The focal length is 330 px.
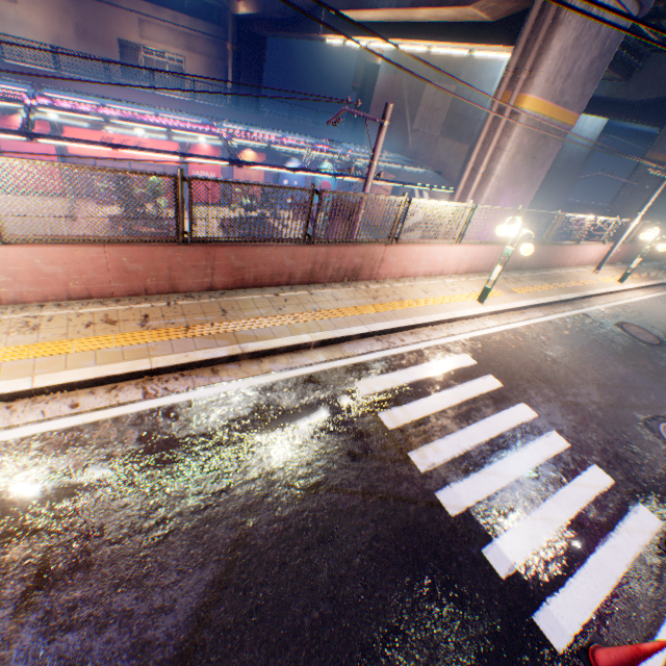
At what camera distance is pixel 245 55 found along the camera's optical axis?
30.3 metres

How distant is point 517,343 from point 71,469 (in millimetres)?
9207

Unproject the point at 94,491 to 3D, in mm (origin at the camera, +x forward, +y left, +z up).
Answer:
(3684, 2642, -1755)

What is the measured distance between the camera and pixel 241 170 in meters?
27.4

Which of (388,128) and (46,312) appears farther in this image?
(388,128)

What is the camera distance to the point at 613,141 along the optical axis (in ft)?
194

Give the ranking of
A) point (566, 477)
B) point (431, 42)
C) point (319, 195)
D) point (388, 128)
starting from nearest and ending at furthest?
point (566, 477) → point (319, 195) → point (431, 42) → point (388, 128)

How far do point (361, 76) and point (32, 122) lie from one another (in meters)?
35.4

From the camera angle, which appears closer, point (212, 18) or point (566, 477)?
point (566, 477)

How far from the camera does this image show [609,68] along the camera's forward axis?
16766 mm

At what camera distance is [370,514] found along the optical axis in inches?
164

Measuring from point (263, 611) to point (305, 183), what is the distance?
3234cm

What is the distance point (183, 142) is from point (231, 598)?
27401 millimetres

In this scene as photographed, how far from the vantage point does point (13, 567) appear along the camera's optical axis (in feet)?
9.97

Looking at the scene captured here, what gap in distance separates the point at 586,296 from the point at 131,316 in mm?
14585

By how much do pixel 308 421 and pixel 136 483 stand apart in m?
2.30

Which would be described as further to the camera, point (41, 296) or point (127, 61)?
point (127, 61)

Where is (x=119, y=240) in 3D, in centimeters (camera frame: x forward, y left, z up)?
(550, 353, 152)

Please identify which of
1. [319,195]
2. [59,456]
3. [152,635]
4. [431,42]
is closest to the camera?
[152,635]

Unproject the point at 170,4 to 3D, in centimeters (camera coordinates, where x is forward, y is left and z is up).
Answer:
(3466, 1695, 3417)

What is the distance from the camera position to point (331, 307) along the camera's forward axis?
297 inches

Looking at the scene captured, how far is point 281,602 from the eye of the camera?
3.28m

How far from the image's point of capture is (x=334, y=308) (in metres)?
7.54
